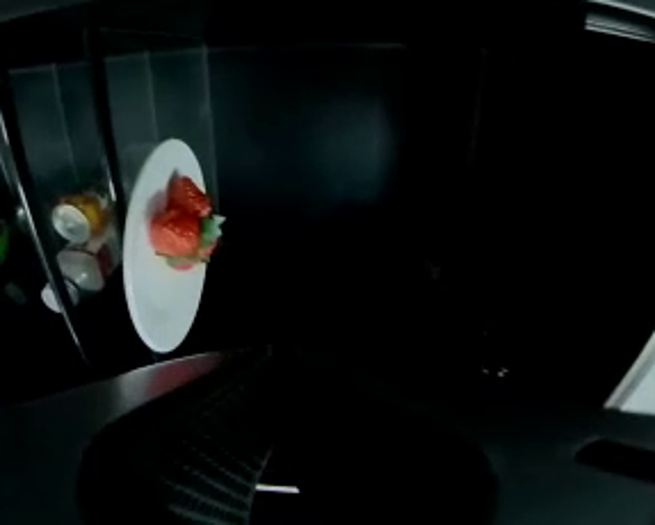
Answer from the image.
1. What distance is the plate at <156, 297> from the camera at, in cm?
21.8 centimetres
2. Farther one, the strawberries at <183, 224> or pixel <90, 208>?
Pixel <90, 208>
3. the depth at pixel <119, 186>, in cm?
16.9 centimetres
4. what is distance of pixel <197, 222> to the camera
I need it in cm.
22.5 centimetres
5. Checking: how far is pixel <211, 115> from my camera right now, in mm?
350 millimetres
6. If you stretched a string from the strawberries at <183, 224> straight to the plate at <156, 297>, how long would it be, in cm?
5.4 centimetres
